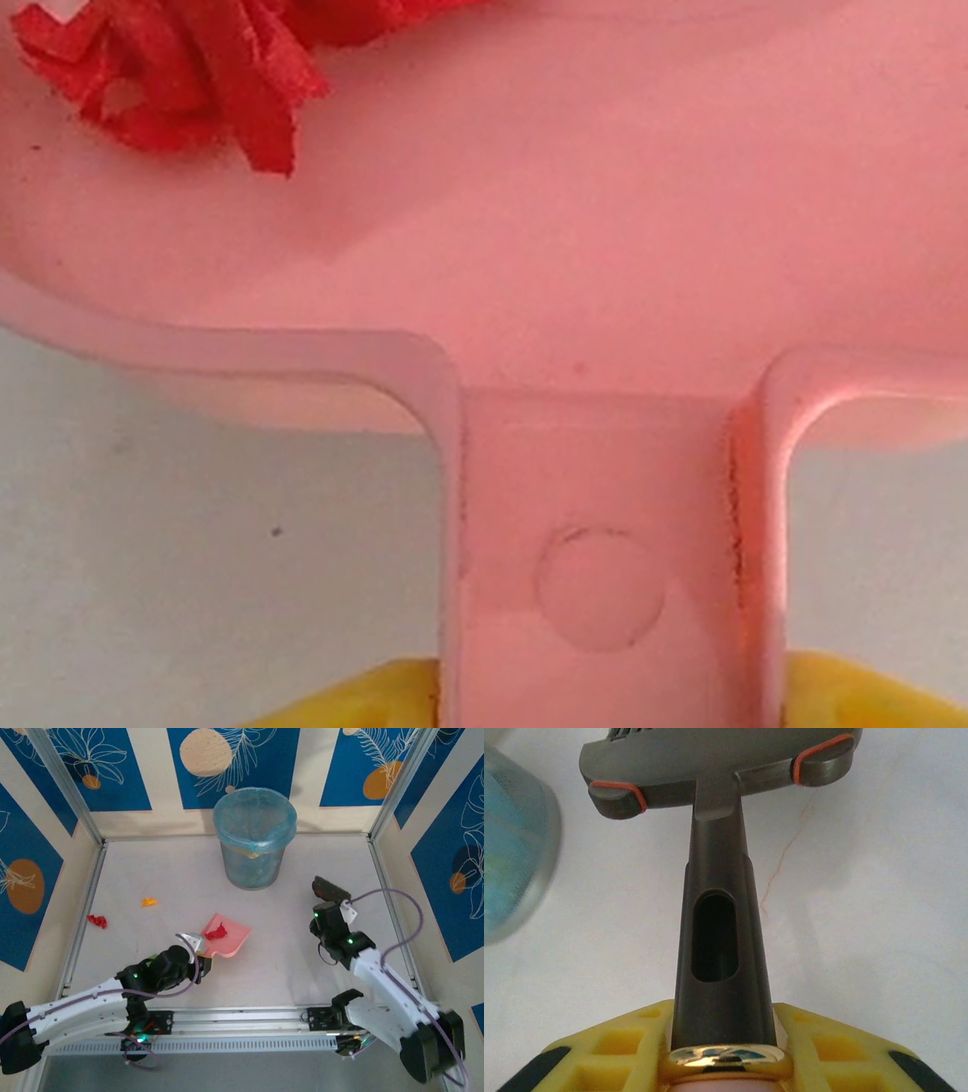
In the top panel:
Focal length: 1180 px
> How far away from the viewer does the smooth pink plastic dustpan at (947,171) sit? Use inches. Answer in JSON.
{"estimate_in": 5.4}
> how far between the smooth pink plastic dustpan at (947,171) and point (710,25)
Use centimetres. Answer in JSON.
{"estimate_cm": 3.4}
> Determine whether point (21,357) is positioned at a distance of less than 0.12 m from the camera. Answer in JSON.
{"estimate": false}
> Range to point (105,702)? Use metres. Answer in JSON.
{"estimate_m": 0.180}
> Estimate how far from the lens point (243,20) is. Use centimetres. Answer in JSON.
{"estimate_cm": 11.8}
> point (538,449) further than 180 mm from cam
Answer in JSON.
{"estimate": false}
